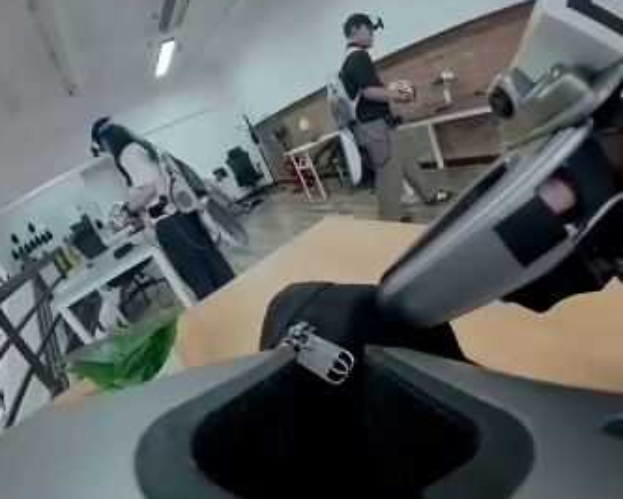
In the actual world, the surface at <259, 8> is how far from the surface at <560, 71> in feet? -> Around 15.8 feet
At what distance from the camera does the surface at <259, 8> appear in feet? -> Around 10.7 feet
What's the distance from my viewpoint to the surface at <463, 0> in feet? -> Around 5.7 feet
